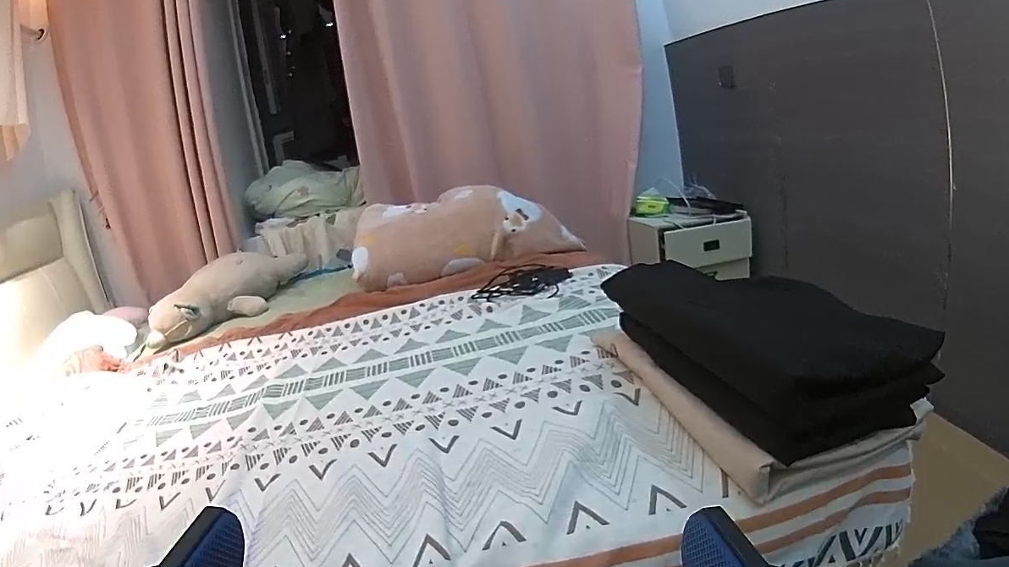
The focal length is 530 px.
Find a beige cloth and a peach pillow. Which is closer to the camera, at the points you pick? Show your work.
Beige cloth: at (749, 467), depth ≈ 49.1 cm
Peach pillow: at (471, 226), depth ≈ 149.0 cm
Comparison: 49.1 < 149.0
Closer: beige cloth
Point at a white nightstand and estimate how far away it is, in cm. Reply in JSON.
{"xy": [716, 245], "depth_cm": 182.8}
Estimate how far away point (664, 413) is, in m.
0.675
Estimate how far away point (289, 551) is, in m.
0.545
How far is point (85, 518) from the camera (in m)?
0.633
